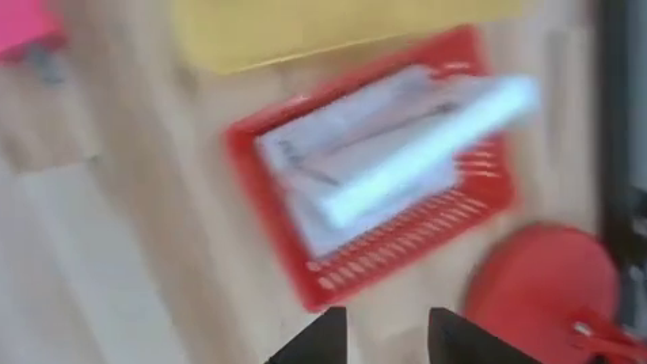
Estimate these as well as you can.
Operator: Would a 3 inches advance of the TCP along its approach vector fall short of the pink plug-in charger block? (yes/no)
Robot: yes
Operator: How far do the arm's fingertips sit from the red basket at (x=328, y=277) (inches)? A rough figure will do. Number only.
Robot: 7
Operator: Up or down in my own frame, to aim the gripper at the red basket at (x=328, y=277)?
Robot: down
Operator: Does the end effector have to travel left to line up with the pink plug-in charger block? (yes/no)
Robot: yes
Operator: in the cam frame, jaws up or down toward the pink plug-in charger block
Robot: up
